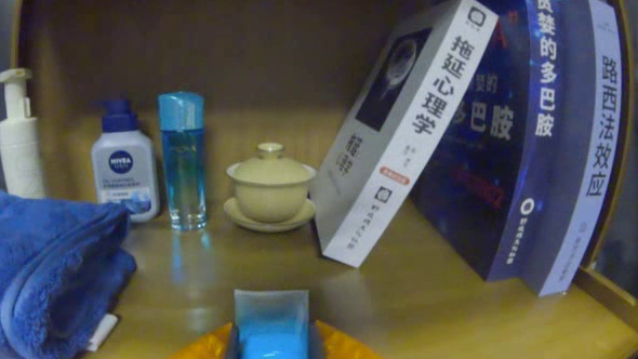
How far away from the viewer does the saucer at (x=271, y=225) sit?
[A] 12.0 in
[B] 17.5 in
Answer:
[A]
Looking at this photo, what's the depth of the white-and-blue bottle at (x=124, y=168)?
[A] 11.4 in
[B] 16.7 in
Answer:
[A]
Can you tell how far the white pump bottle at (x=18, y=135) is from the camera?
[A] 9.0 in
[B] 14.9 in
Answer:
[A]
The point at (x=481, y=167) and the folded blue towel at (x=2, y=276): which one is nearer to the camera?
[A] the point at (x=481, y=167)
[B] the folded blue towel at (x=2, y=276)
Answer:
[B]
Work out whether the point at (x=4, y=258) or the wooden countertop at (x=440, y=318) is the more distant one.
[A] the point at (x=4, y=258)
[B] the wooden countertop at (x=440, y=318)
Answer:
[B]
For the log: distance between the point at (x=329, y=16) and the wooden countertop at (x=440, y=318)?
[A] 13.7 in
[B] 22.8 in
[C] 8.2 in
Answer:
[A]
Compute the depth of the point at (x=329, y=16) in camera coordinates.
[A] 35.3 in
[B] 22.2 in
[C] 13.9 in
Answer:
[C]
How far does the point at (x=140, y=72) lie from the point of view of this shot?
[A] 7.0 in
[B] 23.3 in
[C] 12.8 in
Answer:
[C]
